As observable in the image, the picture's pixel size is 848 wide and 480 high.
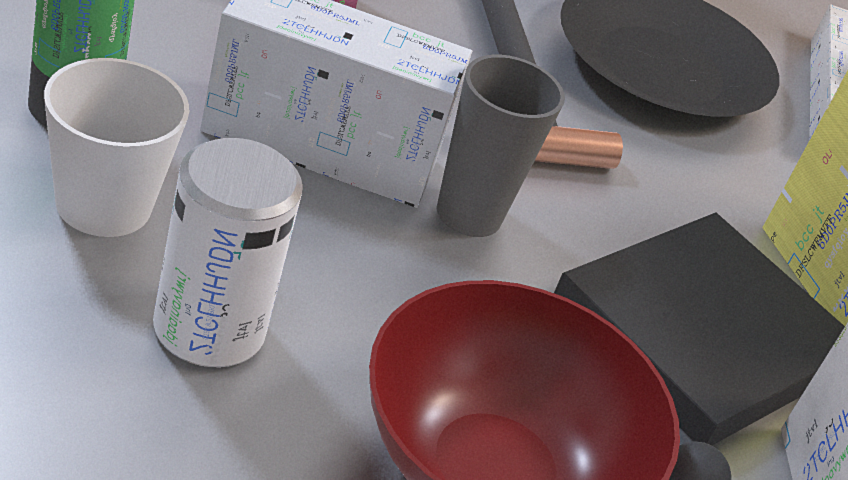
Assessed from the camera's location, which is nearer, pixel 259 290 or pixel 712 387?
pixel 259 290

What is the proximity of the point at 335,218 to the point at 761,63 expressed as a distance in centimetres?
44.4

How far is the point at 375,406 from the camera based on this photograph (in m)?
0.740

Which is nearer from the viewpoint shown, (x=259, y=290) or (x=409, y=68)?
(x=259, y=290)

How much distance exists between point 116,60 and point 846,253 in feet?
1.637

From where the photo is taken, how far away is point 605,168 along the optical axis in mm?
1055

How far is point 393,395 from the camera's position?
0.797 meters

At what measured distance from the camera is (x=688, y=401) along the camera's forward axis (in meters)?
0.859

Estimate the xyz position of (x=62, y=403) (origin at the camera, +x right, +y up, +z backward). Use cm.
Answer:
(-19.5, -8.8, -76.7)

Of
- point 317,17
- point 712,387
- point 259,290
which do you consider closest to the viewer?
point 259,290

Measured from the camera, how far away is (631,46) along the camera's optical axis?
1.187 m

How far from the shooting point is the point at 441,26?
1.144m

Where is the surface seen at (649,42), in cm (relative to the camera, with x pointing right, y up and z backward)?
(19.1, 16.7, -119.9)

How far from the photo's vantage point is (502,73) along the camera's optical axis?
3.059 feet

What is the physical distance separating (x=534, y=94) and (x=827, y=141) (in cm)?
21.1

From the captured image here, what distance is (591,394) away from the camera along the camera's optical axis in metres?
0.835

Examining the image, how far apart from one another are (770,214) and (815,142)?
7.2cm

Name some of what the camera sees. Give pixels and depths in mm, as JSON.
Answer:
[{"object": "cup", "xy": [495, 140], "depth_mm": 895}]
